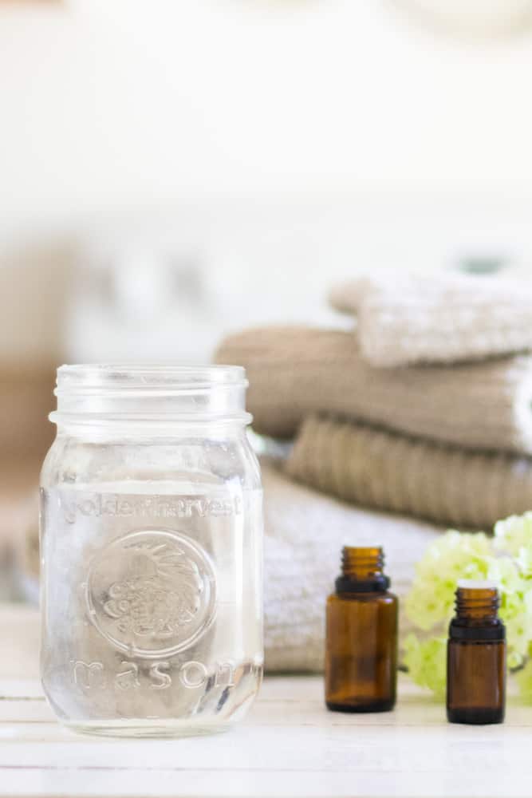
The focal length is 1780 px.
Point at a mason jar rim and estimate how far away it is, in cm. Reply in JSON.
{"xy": [150, 393], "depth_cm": 63.5}
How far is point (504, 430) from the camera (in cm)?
78.7
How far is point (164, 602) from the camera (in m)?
0.623
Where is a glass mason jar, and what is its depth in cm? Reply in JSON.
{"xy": [152, 551], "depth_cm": 62.4}
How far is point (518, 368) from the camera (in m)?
0.795
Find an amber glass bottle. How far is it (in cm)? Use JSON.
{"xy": [360, 636], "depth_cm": 67.9}
